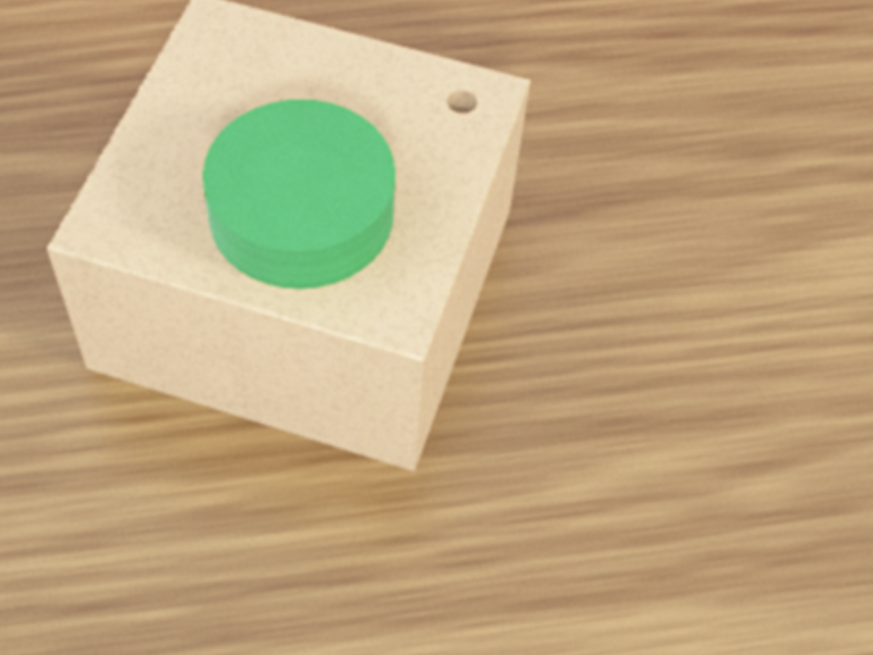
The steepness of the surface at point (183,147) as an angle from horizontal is 0°.
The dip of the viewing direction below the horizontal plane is 58°.
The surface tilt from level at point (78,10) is 0°.
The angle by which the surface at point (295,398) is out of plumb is 0°.
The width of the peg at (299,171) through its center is 4 cm.
